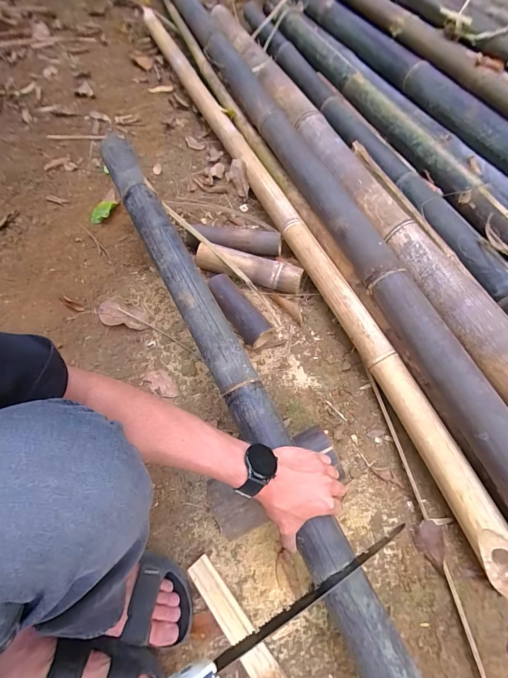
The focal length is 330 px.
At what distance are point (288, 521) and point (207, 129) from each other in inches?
47.00

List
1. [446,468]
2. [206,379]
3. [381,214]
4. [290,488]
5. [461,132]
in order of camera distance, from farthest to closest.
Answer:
1. [461,132]
2. [381,214]
3. [206,379]
4. [446,468]
5. [290,488]

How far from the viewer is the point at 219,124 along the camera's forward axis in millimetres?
1011

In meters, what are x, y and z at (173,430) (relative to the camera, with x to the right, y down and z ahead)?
(-0.091, 0.102, 0.368)

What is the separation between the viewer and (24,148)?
3.458ft

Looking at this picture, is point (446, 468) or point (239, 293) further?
point (239, 293)

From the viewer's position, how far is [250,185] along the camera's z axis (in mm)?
895

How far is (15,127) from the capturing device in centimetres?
109.9

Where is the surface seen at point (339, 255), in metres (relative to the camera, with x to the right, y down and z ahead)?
(0.189, -0.185, 0.727)

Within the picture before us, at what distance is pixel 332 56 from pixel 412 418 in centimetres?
121.2

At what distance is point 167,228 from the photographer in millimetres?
613

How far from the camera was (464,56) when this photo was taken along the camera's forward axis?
923 mm

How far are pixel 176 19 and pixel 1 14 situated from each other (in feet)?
2.71

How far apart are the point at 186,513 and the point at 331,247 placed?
62.5 cm

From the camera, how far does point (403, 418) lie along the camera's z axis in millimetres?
578

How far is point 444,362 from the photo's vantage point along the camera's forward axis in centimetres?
53.8

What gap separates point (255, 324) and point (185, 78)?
114.6 cm

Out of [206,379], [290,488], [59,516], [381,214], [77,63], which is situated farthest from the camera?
[77,63]

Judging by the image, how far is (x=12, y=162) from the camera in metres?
1.01

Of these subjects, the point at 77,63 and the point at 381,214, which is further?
the point at 77,63

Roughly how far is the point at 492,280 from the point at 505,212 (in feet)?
0.66

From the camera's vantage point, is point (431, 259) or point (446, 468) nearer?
point (446, 468)

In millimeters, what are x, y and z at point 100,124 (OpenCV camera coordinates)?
(-525, -734, 1121)
